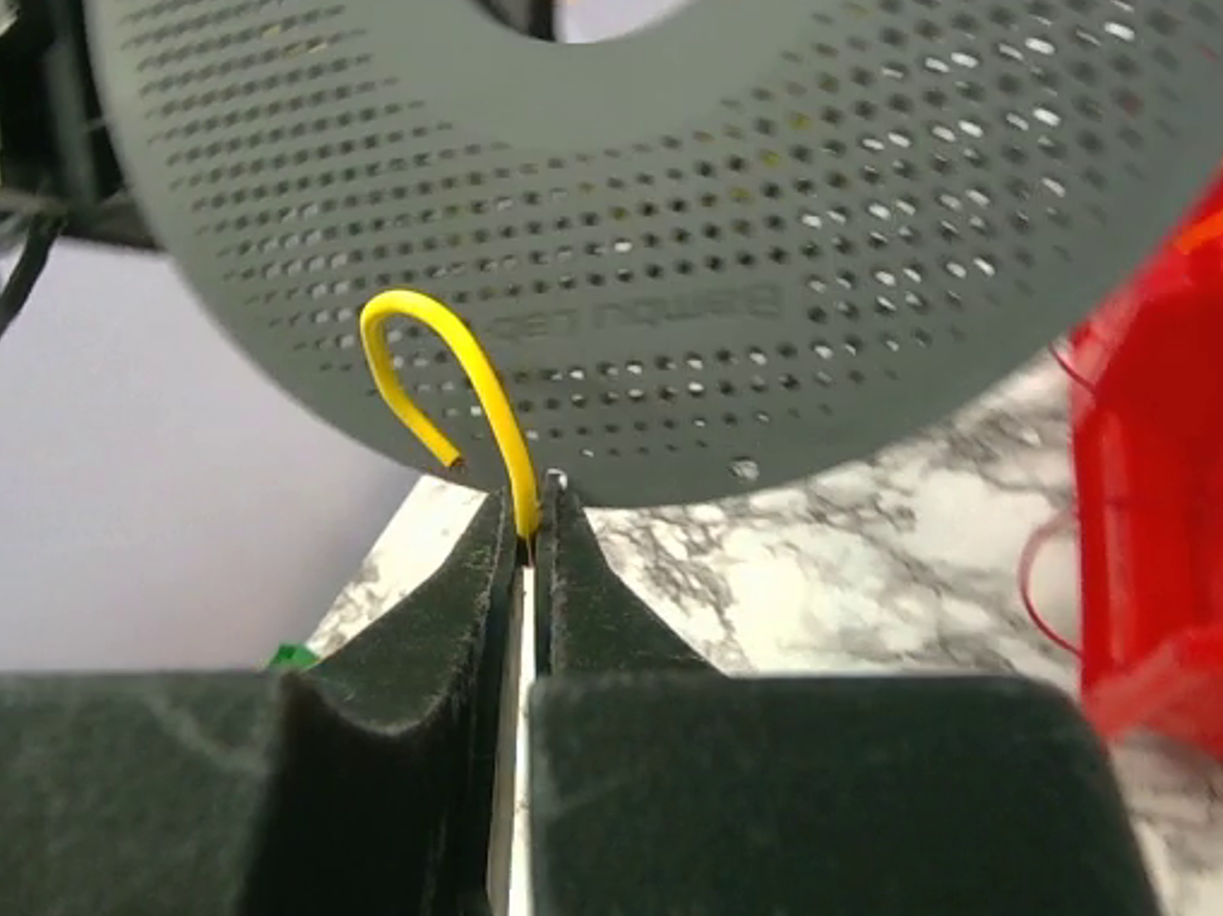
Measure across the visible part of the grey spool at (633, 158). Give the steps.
Real size ≈ 17.6 cm
Endpoints: (123, 158), (1221, 158)
Size in pixels = 1221 − 123 = 1098 px
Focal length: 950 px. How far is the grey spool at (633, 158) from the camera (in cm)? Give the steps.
Distance = focal length × real size ÷ size in pixels = 950 × 17.6 ÷ 1098 = 15.2 cm
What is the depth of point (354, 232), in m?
0.160
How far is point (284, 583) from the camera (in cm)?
70.6
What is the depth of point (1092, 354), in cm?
30.1
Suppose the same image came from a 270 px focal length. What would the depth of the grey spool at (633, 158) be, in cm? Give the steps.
Distance = focal length × real size ÷ size in pixels = 270 × 17.6 ÷ 1098 = 4.3 cm
